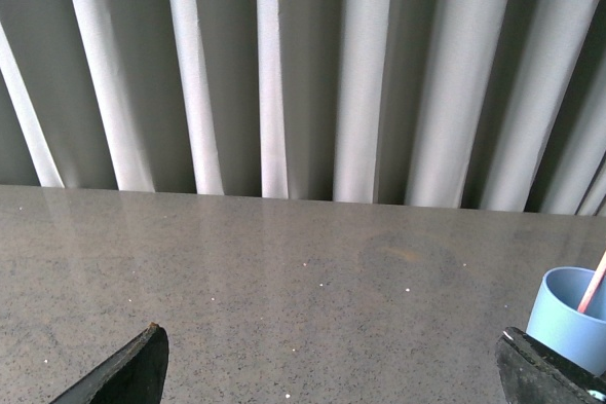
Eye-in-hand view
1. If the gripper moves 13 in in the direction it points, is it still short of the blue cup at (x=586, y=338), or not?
No
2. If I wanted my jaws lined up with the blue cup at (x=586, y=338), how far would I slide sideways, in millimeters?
That's 233 mm to the right.
